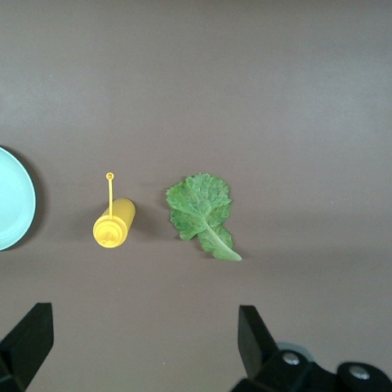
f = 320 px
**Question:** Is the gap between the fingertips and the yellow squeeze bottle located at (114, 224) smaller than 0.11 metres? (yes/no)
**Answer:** No

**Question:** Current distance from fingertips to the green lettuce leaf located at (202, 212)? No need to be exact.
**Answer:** Measured at the fingertips, my distance to the green lettuce leaf located at (202, 212) is 0.40 metres.

